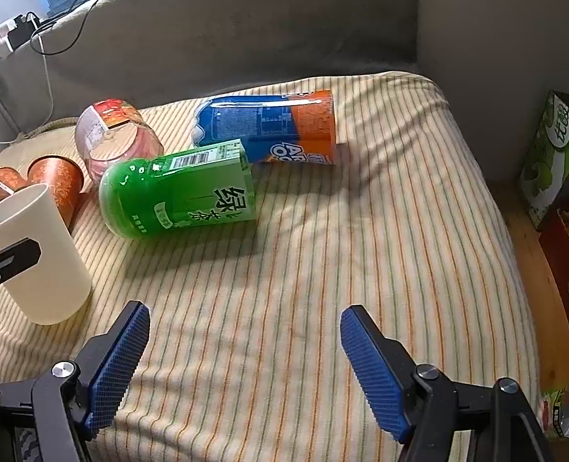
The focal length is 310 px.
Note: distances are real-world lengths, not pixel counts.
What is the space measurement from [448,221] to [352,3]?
0.318 metres

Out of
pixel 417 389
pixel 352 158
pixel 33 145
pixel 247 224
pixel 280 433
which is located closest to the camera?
pixel 417 389

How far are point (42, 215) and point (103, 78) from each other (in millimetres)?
393

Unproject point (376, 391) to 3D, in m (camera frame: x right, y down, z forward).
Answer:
(0.028, 0.046, 0.079)

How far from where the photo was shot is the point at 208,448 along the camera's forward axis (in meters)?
0.140

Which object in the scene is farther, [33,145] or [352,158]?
[33,145]

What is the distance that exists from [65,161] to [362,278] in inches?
12.37

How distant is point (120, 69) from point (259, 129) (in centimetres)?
35.3

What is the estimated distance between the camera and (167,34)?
0.374m

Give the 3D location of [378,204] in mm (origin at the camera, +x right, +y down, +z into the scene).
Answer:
(75, -21, 239)

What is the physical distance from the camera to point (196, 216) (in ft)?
0.726

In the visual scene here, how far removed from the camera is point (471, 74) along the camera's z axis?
38.2 cm

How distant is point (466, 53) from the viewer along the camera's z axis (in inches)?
14.07

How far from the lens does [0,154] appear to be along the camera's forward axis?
0.457m

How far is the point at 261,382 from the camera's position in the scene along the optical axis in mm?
168

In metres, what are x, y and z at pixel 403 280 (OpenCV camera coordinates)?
(0.079, 0.032, 0.193)

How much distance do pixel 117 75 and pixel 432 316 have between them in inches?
21.37

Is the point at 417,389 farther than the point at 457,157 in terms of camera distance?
No

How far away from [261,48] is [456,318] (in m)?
0.410

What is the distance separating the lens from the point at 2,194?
262 mm

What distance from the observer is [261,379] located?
0.169 metres

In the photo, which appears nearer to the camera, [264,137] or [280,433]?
[280,433]

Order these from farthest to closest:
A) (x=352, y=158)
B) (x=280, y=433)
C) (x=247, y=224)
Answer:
(x=352, y=158)
(x=247, y=224)
(x=280, y=433)
